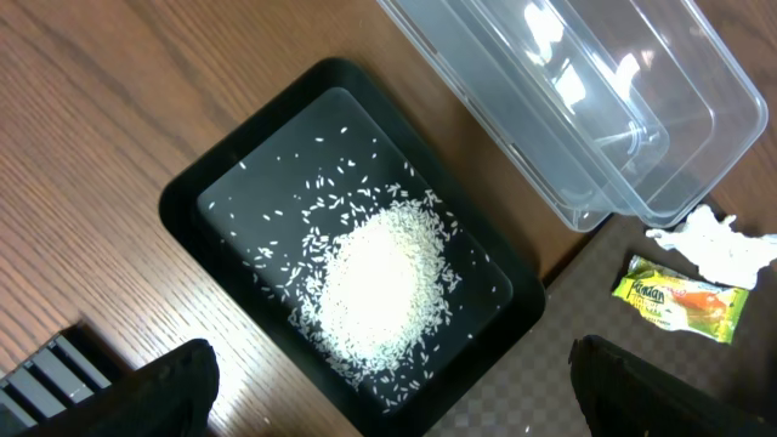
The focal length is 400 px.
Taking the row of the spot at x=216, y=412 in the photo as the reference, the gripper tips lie above it.
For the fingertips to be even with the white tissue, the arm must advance 25.7 cm.
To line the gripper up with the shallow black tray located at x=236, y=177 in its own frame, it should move 12.7 cm to the left and 4.0 cm down.
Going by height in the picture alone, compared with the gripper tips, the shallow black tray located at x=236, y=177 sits higher.
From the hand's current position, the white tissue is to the right.
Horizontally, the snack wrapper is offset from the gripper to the right.
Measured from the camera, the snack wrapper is 37.6 cm away.
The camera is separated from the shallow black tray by 32.4 cm.
